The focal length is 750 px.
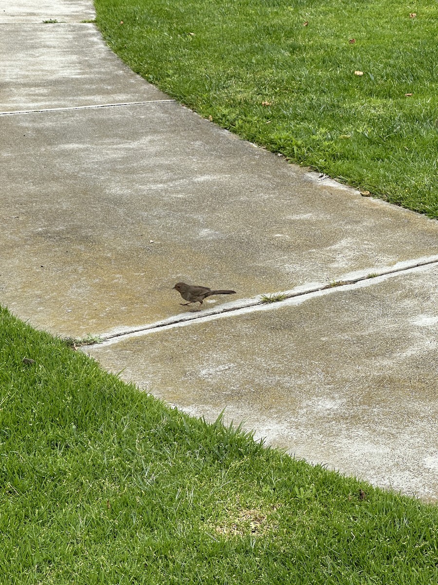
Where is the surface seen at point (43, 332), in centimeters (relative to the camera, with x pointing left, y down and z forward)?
(90, 21, 383)

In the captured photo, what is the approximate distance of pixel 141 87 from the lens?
30.0 feet

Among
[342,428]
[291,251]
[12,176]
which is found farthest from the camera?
[12,176]

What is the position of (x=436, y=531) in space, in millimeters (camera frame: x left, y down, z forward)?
(-745, 816, 2555)

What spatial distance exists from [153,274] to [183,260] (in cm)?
27

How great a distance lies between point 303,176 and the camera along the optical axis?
6.35 m

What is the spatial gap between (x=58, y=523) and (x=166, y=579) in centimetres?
47

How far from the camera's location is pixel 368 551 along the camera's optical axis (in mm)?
2492

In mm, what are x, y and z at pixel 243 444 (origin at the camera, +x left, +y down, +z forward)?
(-98, 619, 3039)

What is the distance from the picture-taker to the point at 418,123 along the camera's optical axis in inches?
285

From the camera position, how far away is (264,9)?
39.5 ft

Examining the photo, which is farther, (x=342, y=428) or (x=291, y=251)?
(x=291, y=251)

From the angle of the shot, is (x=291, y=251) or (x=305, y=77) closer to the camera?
(x=291, y=251)

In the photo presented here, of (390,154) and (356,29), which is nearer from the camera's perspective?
(390,154)

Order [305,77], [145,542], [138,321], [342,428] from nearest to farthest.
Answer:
[145,542]
[342,428]
[138,321]
[305,77]

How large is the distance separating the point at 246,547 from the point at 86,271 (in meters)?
2.56

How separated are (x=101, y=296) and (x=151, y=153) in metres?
2.81

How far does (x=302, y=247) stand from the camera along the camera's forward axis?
16.4ft

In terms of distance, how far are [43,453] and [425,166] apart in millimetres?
4377

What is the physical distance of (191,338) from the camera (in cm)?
396

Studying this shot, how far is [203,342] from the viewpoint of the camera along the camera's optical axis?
12.9ft

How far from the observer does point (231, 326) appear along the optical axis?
13.4 feet

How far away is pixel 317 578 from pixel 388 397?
1170mm
